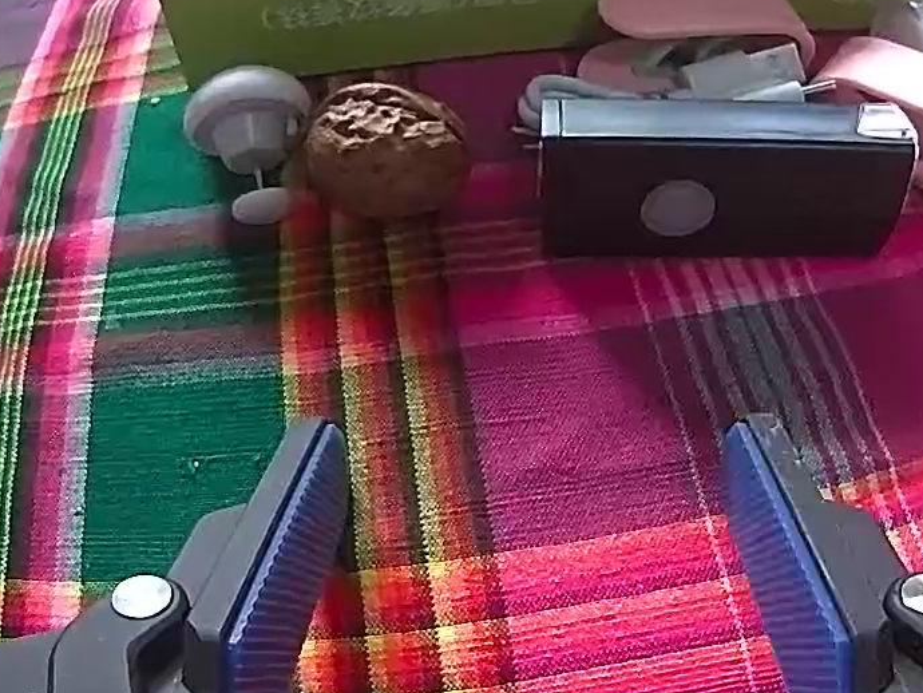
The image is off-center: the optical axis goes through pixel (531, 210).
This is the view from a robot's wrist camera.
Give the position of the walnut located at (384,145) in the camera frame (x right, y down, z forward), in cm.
(-2.6, -1.4, 14.1)
